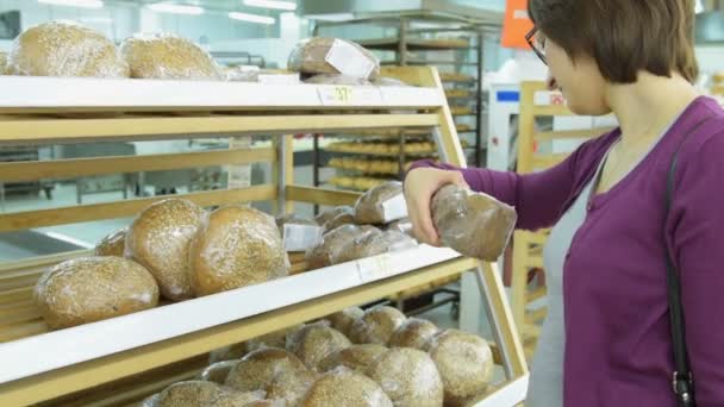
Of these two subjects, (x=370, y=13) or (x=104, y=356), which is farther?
(x=370, y=13)

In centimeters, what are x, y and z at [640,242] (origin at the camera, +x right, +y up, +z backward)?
(42, -6, -102)

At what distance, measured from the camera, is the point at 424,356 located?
5.36ft

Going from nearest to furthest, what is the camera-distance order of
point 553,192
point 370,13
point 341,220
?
point 553,192 < point 341,220 < point 370,13

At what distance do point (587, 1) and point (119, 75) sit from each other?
0.82 m

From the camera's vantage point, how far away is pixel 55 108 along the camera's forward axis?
99 centimetres

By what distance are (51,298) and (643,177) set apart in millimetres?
987

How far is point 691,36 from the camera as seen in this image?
3.63 ft

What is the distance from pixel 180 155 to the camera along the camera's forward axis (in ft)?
6.92

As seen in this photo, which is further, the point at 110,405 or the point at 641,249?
the point at 110,405

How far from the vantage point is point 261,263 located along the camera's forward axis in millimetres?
1347

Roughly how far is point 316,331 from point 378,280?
0.40m

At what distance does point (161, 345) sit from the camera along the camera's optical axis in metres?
1.09

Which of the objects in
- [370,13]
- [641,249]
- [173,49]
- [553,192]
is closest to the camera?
[641,249]

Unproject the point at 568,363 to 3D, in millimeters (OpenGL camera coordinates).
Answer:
(350, -272, -1141)

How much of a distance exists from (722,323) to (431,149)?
15.0 feet

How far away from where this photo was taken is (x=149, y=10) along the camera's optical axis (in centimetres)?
896

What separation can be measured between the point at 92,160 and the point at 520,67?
316 centimetres

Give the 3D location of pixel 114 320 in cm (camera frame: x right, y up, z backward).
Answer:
(-38, -18, -103)

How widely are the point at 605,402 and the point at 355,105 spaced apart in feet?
2.50

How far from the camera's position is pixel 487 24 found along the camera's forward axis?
252 inches

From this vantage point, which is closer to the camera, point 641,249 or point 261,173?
point 641,249

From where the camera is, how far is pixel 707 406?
3.23ft
